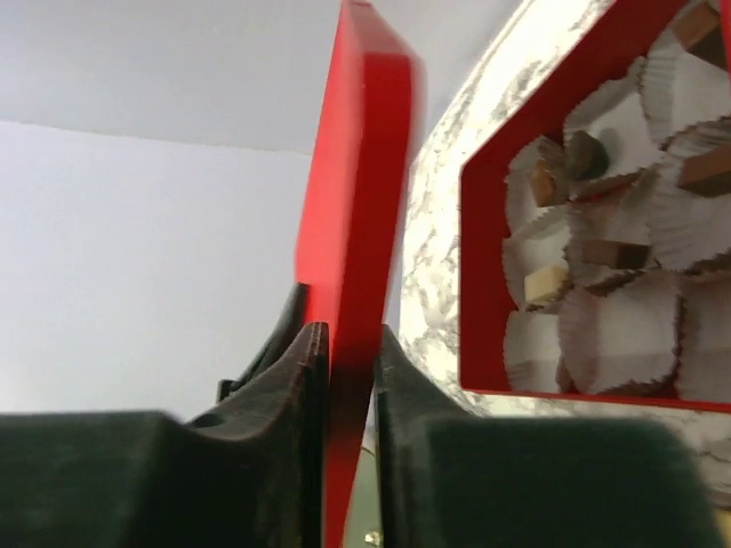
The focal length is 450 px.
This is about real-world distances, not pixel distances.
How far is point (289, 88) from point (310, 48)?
0.098m

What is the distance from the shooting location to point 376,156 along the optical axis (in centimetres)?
8.4

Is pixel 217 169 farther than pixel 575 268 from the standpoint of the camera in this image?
Yes

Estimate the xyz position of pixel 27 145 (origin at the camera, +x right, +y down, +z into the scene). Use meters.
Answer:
(-0.592, -0.229, 0.767)

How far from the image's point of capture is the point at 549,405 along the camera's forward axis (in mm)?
344

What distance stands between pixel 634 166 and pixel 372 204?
25.3 centimetres

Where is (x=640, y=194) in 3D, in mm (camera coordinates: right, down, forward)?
(156, -47, 254)

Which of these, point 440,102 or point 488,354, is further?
point 440,102

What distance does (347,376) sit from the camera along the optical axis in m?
0.110

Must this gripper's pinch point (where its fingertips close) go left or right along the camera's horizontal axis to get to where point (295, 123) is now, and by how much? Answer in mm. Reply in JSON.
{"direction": "left", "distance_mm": 116}

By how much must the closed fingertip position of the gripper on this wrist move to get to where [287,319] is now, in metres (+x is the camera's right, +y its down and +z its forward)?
(-0.047, 0.008, 0.142)

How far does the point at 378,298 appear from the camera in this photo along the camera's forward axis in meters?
0.100

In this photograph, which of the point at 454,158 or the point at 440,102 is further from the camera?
the point at 440,102

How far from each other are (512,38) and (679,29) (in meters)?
0.288

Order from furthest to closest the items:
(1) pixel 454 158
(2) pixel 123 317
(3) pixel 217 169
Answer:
(3) pixel 217 169 → (2) pixel 123 317 → (1) pixel 454 158

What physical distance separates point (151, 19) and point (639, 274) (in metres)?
0.556

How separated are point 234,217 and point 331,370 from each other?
2.489 feet

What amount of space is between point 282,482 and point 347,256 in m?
0.047

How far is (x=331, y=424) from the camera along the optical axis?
0.116 m

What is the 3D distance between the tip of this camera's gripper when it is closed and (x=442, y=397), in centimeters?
6.7

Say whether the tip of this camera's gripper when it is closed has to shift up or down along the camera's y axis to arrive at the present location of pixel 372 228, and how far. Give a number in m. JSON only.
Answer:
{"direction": "up", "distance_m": 0.029}

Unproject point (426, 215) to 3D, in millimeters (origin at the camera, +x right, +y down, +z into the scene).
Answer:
(91, -98, 708)

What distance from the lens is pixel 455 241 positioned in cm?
57.4

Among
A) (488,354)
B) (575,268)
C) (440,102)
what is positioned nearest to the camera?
(575,268)

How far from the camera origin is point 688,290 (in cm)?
21.9

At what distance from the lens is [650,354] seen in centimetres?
25.1

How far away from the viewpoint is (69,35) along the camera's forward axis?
548mm
